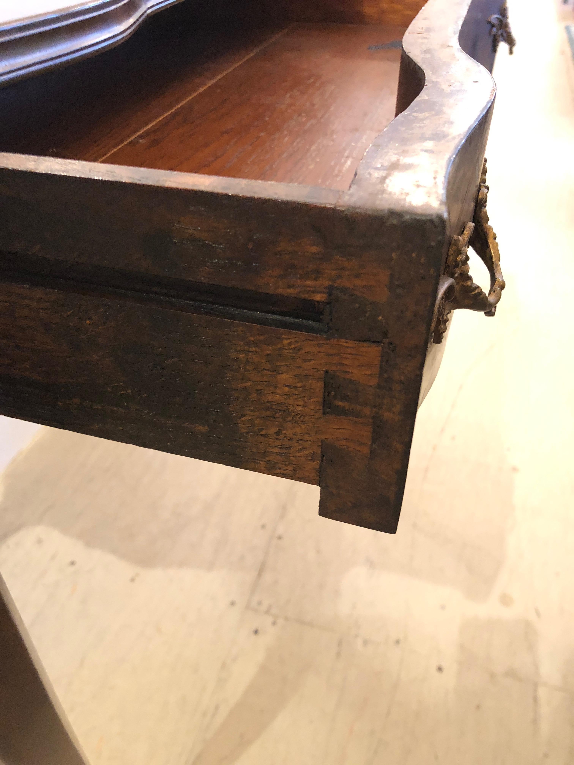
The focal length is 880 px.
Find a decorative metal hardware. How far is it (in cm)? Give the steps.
Location: (461, 273)
Edges: (440, 342), (484, 160)
Size in pixels = sqrt((484 - 440)^2 + (342 - 160)^2) = 187 px
Real size: about 6.0 cm
Depth = focal length * real size / size in pixels = 880 * 6.0 / 187 = 28.2 cm
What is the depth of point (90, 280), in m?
0.276
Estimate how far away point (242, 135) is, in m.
0.381
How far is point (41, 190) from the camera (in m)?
0.256
